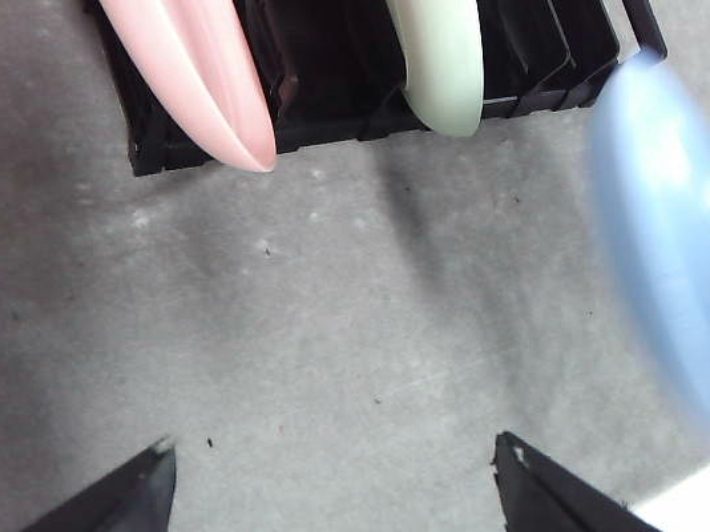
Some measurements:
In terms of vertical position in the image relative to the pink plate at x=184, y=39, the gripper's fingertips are further down.
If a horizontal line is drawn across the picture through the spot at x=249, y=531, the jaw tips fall above it.
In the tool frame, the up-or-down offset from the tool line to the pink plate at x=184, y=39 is 8.7 cm up.
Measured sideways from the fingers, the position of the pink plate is 5.9 cm to the left.
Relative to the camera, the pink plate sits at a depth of 23.1 cm.
